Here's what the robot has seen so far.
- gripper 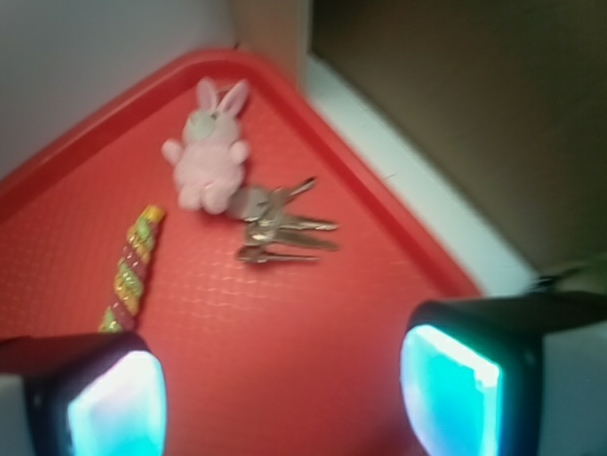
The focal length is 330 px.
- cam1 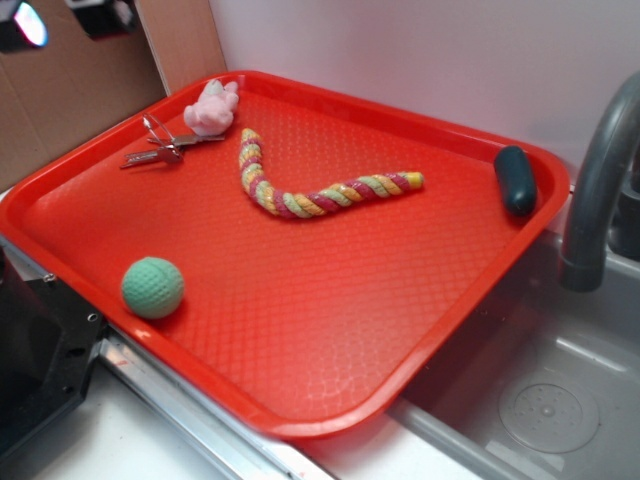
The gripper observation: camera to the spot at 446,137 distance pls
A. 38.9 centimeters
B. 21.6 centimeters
B.
